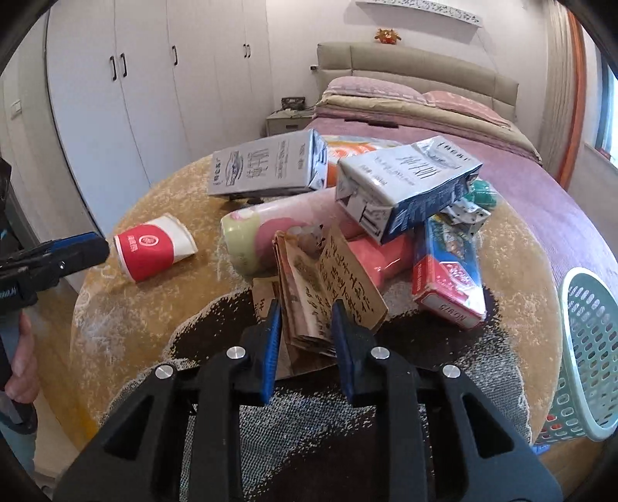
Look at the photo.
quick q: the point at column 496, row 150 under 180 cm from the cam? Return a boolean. true
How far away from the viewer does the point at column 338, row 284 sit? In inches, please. Estimated at 5.4 in.
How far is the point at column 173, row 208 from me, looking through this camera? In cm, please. 28.2 cm or so.
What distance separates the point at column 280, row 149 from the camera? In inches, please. Depth: 8.0 in.
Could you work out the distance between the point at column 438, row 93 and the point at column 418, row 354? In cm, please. Close to 187.9 cm.
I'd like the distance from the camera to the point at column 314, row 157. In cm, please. That's 19.5 cm.
